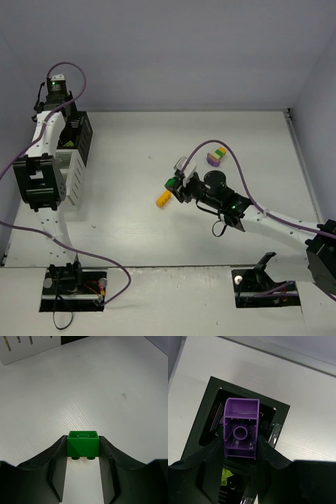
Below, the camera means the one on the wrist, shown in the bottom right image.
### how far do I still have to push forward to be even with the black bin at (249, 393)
approximately 5.3 cm

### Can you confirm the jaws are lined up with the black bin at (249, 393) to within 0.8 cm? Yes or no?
no

